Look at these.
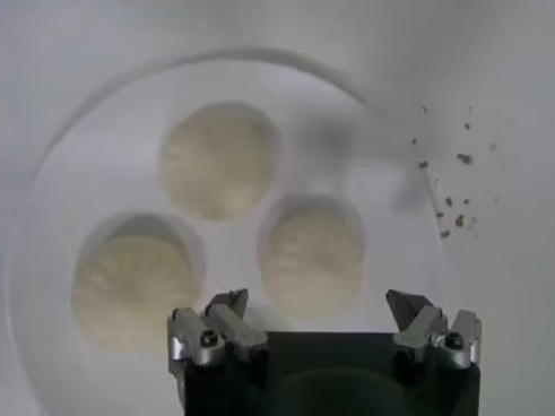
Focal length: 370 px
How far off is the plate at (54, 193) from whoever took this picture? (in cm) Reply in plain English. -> Looks like 26.4 cm.
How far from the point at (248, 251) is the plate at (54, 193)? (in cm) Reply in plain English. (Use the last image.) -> ~14.2 cm
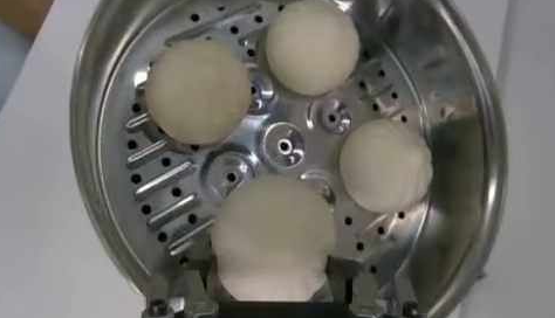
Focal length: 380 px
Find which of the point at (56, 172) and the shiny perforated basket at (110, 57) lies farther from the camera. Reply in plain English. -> The point at (56, 172) is deeper.
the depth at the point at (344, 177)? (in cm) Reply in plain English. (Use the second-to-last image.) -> The depth is 30.1 cm.
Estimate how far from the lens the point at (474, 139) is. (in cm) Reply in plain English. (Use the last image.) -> It's about 30.0 cm away.
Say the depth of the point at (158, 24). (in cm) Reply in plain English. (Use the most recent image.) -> It's roughly 28.7 cm from the lens.
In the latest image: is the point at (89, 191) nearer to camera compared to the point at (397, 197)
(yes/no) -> Yes
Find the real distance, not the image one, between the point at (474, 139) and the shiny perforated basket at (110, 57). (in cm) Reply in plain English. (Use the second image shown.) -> About 27.0 cm, straight-line.
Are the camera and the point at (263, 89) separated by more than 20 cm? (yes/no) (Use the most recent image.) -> Yes
